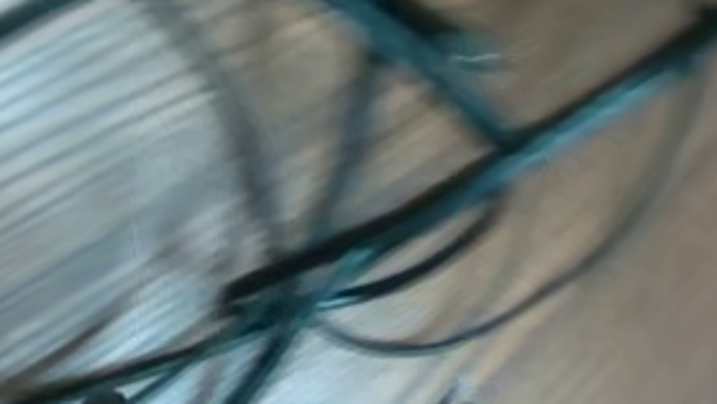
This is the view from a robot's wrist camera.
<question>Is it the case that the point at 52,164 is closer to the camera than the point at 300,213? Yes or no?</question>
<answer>Yes</answer>
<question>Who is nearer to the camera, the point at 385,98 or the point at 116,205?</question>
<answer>The point at 116,205</answer>
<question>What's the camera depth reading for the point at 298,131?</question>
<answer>About 23.8 cm</answer>
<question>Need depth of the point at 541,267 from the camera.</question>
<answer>About 29.4 cm</answer>
